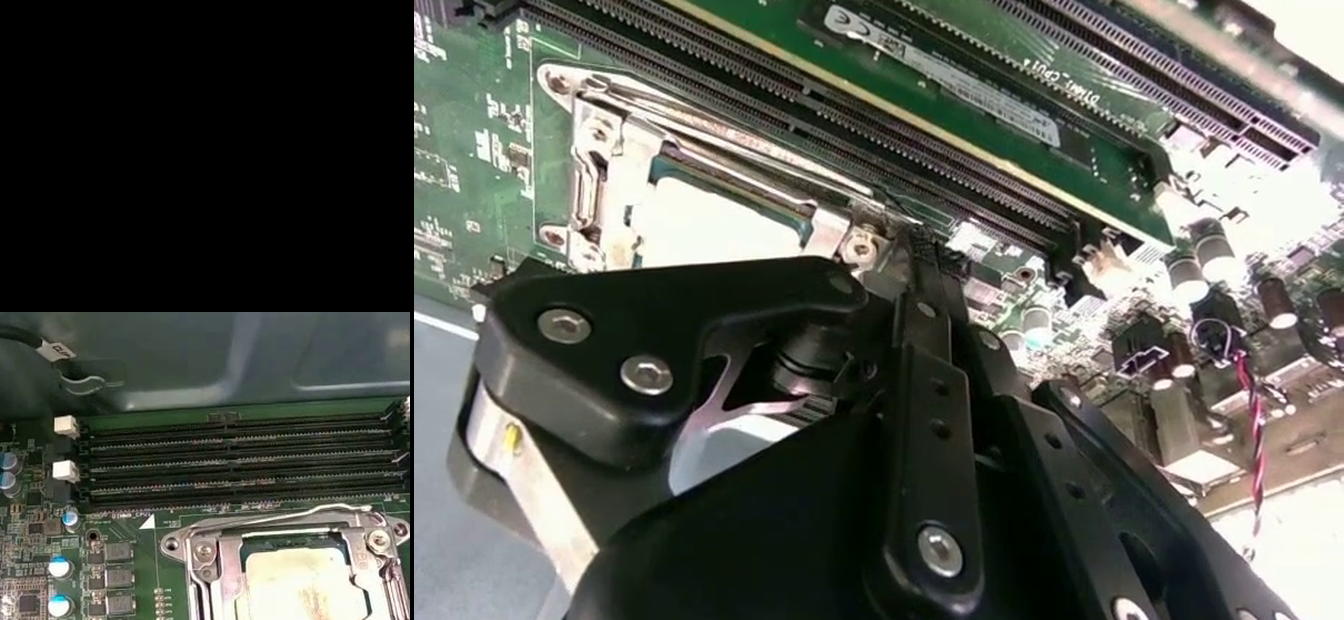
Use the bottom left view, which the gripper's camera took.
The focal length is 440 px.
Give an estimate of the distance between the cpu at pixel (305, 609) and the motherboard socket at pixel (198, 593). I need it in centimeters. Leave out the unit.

4.0

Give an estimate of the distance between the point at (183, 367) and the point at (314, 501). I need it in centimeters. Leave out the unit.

7.8

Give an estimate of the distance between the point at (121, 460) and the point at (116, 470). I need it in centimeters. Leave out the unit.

0.5

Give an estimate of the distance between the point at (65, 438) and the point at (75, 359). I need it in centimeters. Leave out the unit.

3.2

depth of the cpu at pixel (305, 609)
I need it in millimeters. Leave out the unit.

166

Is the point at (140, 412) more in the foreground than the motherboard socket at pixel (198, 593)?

No.

